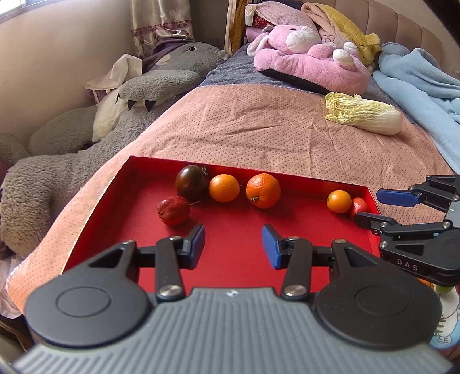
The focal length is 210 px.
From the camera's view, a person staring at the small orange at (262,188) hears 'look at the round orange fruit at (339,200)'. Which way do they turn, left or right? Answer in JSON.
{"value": "right"}
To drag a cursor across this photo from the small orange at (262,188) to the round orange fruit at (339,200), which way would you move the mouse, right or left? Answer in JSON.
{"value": "right"}
